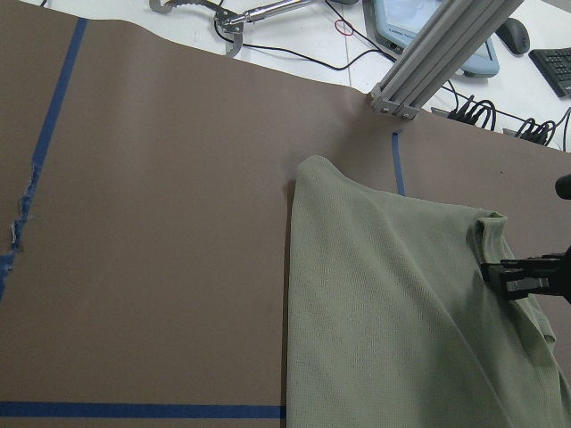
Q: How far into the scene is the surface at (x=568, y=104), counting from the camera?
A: 99.2 cm.
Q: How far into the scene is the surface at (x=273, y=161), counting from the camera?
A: 47.2 cm.
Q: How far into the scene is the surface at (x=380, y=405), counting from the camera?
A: 38.9 cm.
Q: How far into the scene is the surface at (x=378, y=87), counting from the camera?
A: 55.5 cm.
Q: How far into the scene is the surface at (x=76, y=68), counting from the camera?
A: 43.4 cm.
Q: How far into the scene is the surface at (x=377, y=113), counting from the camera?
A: 57.1 cm.
